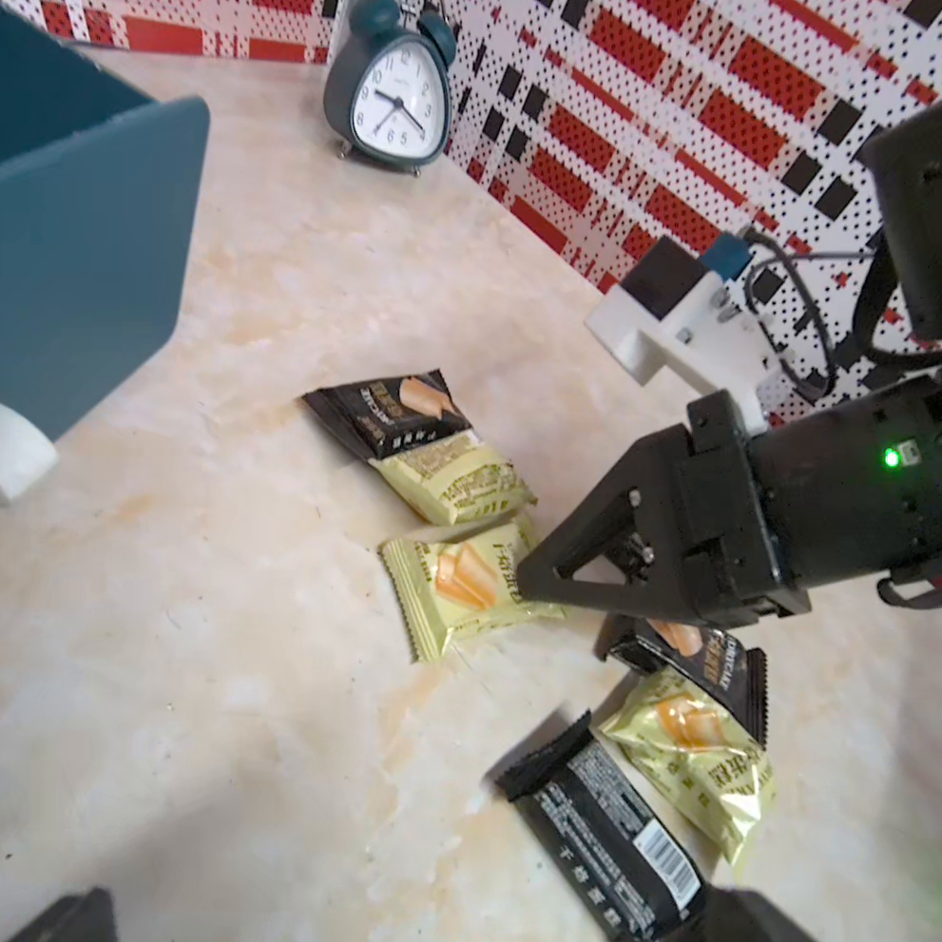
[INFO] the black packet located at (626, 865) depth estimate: 23.1 centimetres
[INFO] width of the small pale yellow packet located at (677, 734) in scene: 4.1 centimetres
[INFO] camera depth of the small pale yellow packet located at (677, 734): 26.3 centimetres
